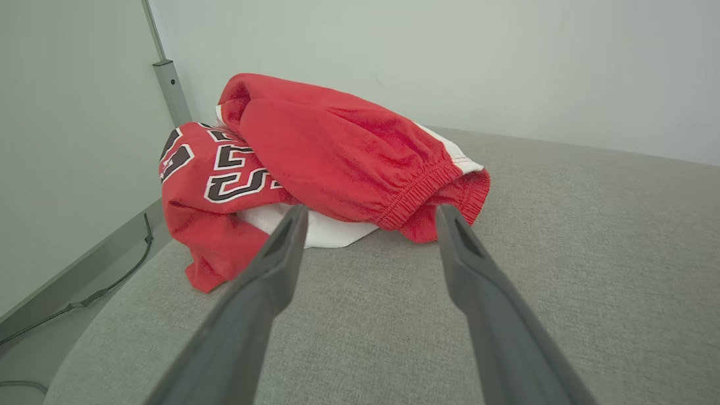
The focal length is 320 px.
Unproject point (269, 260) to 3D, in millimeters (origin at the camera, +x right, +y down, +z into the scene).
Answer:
(-23, 15, 84)

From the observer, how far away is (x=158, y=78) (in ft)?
2.331

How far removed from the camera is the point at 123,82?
651 millimetres

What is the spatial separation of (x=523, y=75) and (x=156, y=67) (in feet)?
2.428

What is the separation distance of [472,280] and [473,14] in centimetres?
56.3

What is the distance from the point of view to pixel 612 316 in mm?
209

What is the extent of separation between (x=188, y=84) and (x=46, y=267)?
476 millimetres

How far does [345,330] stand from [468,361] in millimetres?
79

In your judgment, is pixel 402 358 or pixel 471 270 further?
pixel 402 358

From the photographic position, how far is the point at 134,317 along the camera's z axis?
0.250m

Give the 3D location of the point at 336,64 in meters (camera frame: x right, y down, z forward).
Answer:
(-0.048, -0.272, 0.627)

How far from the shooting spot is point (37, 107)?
53.1cm

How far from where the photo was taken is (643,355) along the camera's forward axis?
7.53 inches

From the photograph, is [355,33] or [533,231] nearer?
[533,231]

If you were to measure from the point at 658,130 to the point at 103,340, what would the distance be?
30.75 inches

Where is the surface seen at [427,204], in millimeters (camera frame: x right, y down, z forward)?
(52, 1, 250)

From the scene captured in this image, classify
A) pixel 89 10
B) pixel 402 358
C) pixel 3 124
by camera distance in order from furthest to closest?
1. pixel 89 10
2. pixel 3 124
3. pixel 402 358

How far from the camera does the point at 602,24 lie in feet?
1.509

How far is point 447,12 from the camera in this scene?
517 millimetres

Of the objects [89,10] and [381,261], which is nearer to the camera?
[381,261]

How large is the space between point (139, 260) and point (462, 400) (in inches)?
32.87

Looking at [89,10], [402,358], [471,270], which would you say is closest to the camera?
[471,270]

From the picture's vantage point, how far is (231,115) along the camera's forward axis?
0.287 meters
